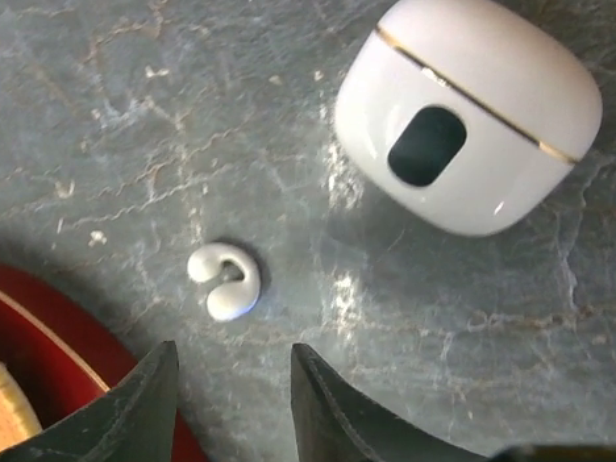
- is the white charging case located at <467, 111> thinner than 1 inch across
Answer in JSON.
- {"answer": false}
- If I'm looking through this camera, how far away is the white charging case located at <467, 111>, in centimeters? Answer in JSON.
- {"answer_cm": 10.5}
